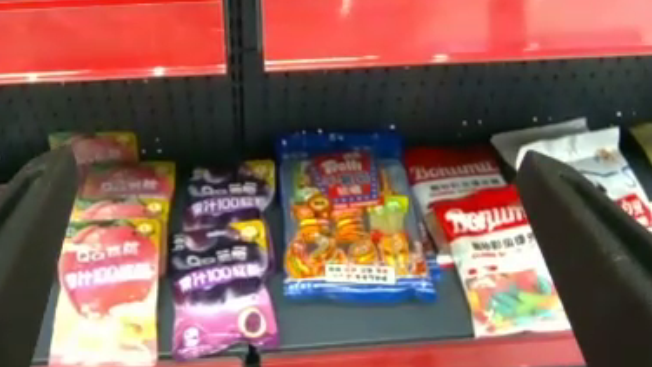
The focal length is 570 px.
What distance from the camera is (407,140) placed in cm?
79.2

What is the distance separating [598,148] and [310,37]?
578 mm

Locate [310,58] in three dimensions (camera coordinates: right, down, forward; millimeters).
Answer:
(-8, -61, 281)

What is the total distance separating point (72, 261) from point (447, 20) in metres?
0.478

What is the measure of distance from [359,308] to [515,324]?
16.3cm

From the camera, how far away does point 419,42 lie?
11.32 inches

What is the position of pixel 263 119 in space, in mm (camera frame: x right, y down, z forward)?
(-80, -82, 726)

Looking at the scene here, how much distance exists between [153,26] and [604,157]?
635mm

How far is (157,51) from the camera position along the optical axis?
0.269 metres

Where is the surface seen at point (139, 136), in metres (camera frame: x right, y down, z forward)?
(-0.242, -0.061, 0.719)

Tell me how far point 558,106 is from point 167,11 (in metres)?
0.663

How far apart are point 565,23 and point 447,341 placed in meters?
0.396

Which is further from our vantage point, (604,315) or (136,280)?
(136,280)

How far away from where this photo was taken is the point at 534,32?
0.971ft

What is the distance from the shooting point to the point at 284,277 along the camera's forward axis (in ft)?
2.065

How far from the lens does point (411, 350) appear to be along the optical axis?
0.601 meters

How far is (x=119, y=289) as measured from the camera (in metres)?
0.580

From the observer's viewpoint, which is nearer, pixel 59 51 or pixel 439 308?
pixel 59 51

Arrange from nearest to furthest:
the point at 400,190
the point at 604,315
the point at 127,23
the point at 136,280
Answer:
the point at 604,315
the point at 127,23
the point at 136,280
the point at 400,190

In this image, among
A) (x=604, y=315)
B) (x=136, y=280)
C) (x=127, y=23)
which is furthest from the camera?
(x=136, y=280)

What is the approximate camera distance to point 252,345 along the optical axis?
0.570 meters

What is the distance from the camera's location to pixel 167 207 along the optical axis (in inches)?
26.00

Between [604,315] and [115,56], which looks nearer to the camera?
[604,315]
